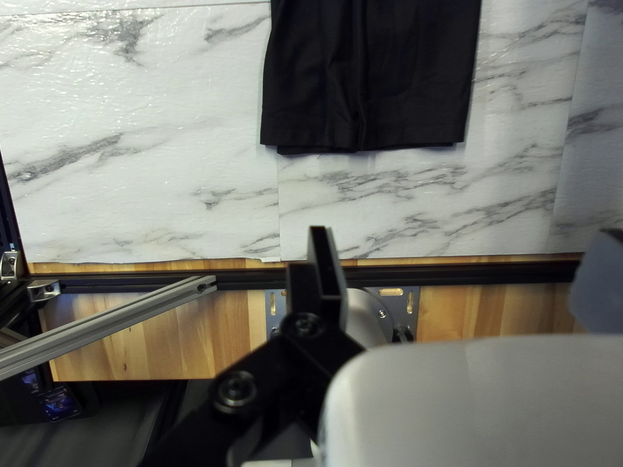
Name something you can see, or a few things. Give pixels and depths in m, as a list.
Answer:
- hem (365,143): 0.484 m
- wooden ledge (149,333): 0.568 m

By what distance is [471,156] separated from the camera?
514 millimetres

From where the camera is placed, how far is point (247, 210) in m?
0.517

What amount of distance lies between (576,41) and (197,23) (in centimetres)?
37.7

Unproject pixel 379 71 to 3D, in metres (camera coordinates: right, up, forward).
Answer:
(0.068, 0.163, 0.470)

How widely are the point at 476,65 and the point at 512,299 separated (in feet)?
0.923

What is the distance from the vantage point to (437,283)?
1.828ft

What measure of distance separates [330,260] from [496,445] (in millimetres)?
67

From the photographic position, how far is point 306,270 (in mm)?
134

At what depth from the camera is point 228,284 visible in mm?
536

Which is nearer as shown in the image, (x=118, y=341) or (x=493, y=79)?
(x=493, y=79)

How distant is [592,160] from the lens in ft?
1.723

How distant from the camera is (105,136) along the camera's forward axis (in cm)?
47.9

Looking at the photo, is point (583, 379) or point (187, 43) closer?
point (583, 379)

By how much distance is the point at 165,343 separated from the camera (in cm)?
57.4

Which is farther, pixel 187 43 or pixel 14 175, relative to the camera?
pixel 14 175

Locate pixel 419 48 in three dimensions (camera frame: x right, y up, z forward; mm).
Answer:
(106, 184, 466)

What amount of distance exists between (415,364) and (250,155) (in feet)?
1.446
